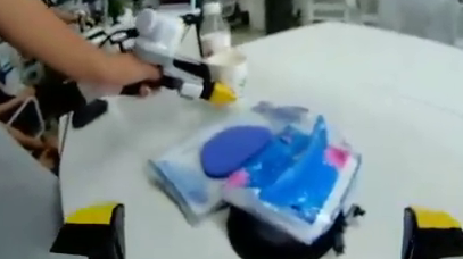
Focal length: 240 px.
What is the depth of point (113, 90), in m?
0.310
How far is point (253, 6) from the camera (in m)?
4.462
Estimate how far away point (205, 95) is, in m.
0.371
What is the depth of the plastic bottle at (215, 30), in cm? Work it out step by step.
Real size ≈ 5.8 cm
Opposite edges: (200, 30), (229, 30)
Apparent size = 229 − 200 = 29 px
Depth = focal length × real size / apparent size = 240 × 5.8 / 29 = 48.0 cm
